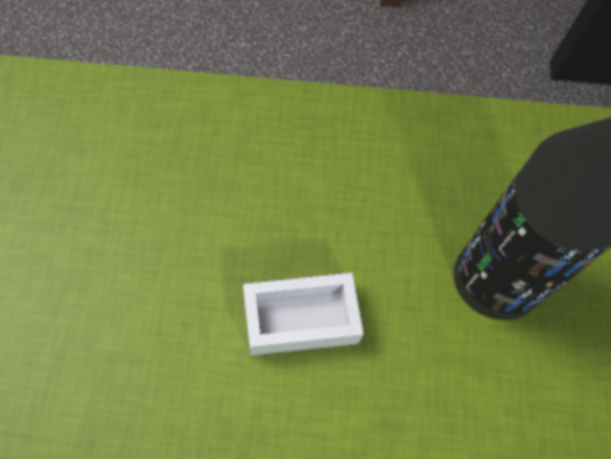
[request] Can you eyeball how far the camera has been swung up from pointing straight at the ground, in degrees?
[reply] 27
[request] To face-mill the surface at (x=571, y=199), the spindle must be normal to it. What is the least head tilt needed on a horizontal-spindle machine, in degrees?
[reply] 27
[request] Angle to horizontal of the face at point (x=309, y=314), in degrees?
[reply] 0
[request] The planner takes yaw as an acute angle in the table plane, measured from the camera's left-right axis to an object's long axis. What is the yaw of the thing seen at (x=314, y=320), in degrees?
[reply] 8
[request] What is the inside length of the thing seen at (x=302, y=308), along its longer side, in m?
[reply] 0.064
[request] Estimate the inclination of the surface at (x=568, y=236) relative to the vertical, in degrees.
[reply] 0
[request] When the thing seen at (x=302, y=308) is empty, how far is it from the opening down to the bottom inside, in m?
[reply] 0.015
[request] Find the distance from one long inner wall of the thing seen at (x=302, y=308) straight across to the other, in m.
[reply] 0.031
